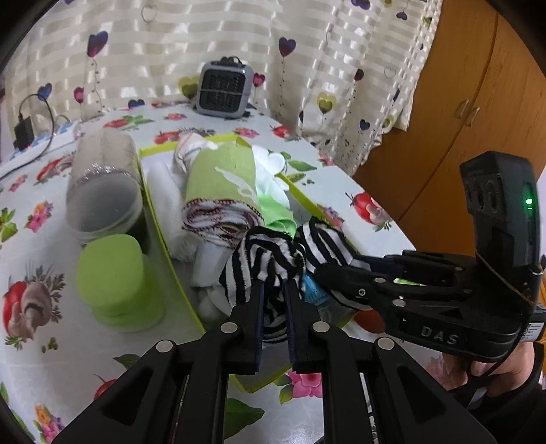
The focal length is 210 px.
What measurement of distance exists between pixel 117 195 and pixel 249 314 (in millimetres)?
136

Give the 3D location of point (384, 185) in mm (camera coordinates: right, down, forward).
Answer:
(535, -223, 887)

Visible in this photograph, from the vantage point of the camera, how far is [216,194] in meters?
0.124

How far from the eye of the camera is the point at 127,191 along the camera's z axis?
0.445 ft

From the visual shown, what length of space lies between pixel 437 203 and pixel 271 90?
79.9 centimetres

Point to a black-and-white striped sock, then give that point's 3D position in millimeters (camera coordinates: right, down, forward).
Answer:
(266, 256), at (-3, 14, 120)

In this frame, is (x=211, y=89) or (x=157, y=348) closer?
(x=157, y=348)

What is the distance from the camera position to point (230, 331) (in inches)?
2.89

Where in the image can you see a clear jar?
(102, 191)

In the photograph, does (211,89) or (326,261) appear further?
(211,89)

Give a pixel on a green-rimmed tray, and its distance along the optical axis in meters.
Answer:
(160, 222), 0.154 meters

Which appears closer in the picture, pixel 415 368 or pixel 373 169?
pixel 415 368

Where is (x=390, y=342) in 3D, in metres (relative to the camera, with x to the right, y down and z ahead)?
(0.045, 0.042, 0.062)

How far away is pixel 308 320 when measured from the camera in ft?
0.268

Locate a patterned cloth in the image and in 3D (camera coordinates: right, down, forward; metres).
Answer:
(218,218), at (-0.032, -0.008, 0.124)

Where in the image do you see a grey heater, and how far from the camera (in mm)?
[224, 91], 371 mm

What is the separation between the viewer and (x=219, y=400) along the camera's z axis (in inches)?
1.74

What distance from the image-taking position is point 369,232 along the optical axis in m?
0.273

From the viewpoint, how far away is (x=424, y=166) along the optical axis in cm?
70.4

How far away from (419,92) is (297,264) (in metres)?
0.993

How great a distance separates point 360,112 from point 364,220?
69.2 cm

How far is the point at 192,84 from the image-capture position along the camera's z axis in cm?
43.4
